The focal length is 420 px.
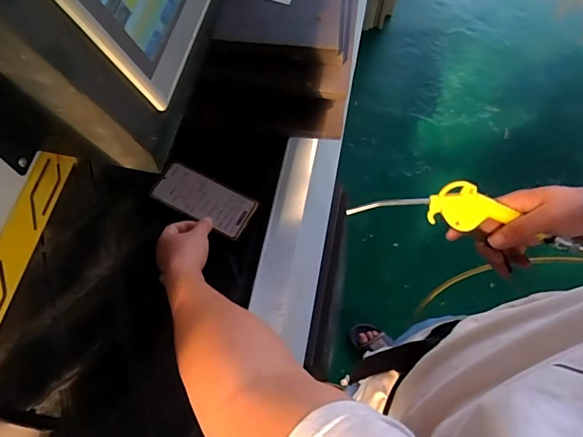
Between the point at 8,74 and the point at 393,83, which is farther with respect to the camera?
the point at 393,83

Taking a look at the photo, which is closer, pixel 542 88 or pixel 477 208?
pixel 477 208

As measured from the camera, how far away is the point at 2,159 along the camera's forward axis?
0.33 metres

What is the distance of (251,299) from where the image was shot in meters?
0.63

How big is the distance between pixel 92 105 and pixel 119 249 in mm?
385

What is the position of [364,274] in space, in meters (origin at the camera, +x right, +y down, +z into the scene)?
(0.265, 0.202, 1.514)

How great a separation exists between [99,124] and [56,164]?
130 millimetres

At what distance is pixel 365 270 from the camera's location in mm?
1519

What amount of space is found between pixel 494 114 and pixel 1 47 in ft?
6.47

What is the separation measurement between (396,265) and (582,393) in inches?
54.01

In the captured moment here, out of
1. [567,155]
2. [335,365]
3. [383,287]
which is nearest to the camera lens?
[335,365]

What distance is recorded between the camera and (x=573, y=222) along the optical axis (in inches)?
17.87

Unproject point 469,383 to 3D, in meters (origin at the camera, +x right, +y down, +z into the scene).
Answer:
(0.132, 0.123, 0.313)

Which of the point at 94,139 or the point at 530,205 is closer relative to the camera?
the point at 94,139

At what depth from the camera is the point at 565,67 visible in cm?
199.8

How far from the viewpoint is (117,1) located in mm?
300

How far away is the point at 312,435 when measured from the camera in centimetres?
21.0

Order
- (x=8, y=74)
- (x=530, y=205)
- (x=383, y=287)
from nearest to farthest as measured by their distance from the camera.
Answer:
(x=8, y=74), (x=530, y=205), (x=383, y=287)

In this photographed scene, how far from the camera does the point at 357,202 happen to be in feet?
5.24

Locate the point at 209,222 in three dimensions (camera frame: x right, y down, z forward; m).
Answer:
(-0.122, 0.006, 0.611)

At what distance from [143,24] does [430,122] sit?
66.59 inches

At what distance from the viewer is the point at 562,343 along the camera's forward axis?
0.28 metres

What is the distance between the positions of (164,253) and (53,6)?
1.059ft
